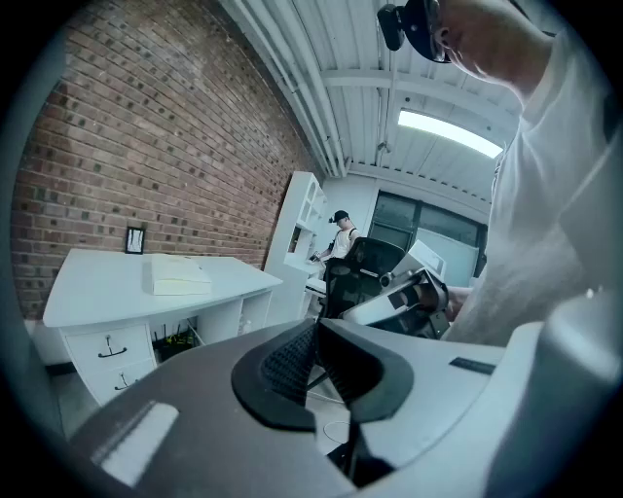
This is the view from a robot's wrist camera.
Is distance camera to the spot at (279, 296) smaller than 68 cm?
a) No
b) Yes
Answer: a) No
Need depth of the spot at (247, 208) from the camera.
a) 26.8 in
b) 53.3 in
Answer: b) 53.3 in
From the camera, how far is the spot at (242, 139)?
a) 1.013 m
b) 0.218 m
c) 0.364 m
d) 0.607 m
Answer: a) 1.013 m
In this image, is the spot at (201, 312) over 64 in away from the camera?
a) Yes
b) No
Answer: b) No
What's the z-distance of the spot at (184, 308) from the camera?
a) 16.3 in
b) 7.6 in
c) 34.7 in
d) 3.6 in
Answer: a) 16.3 in
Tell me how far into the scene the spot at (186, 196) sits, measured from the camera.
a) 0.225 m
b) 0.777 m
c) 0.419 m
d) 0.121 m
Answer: b) 0.777 m
